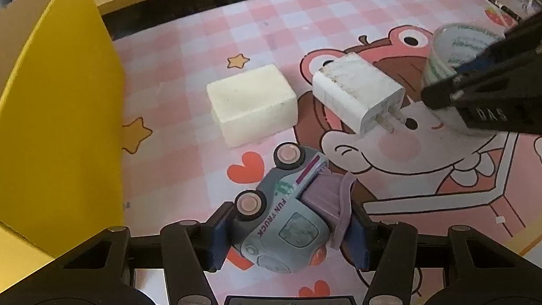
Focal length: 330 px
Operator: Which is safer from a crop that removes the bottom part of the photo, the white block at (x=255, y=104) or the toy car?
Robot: the white block
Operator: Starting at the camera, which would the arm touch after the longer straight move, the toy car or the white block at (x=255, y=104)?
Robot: the white block
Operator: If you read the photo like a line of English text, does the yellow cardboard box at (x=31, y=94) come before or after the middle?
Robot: before
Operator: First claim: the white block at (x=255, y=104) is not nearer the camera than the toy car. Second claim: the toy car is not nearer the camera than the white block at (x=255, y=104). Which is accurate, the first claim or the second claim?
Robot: the first claim
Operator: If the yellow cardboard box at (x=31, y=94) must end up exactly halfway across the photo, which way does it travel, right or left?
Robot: right
